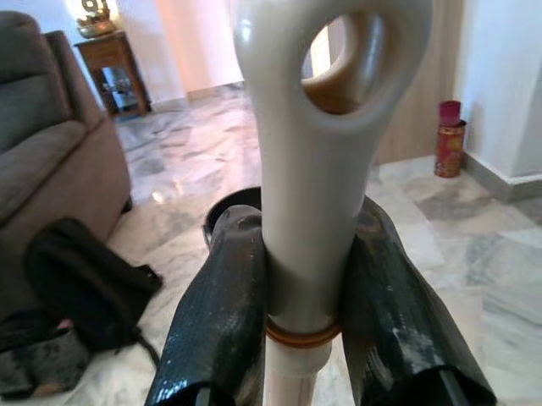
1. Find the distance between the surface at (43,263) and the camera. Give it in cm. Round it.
94 centimetres
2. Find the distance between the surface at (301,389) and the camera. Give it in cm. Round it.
12 centimetres
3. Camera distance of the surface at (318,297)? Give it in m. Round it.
0.08 metres
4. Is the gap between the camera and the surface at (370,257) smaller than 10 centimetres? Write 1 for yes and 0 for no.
1
